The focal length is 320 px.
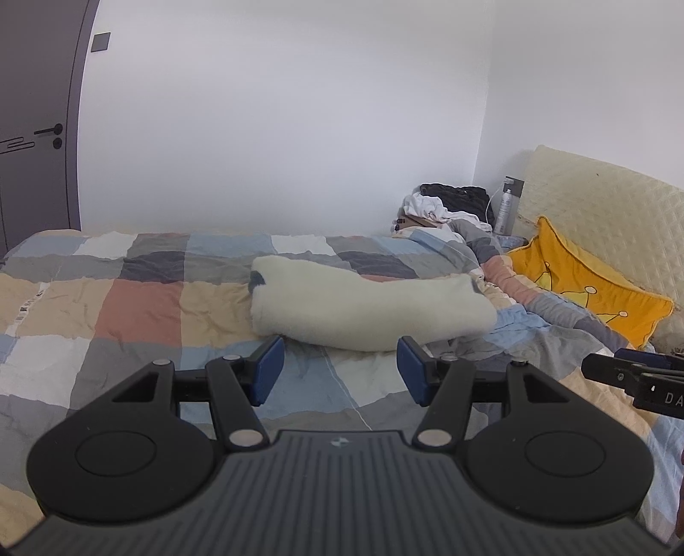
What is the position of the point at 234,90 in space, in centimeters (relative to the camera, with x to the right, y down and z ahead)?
(-46.7, -77.6, 117.2)

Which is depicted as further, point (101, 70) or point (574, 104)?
point (574, 104)

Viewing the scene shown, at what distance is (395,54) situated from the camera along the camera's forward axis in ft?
4.353

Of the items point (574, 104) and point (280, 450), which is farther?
point (574, 104)

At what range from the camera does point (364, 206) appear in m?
1.622

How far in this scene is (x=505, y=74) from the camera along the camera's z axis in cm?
140.5

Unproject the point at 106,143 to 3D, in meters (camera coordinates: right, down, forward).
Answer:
(-1.036, -0.555, 1.041)

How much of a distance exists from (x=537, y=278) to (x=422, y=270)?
0.438 meters

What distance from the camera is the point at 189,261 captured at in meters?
0.735

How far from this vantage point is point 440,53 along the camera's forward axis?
1.390 metres

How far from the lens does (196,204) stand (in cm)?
131.0

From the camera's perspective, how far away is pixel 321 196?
1.519 meters

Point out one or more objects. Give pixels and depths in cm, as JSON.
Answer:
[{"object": "quilted cream headboard", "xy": [607, 213], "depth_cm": 92.1}, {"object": "patchwork checked quilt", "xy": [140, 307], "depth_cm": 51.4}]

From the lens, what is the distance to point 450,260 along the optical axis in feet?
3.359

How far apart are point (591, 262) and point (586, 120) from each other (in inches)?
25.84

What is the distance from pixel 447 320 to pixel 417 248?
21.65 inches

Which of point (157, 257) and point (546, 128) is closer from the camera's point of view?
point (157, 257)

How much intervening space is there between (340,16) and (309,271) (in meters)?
1.319
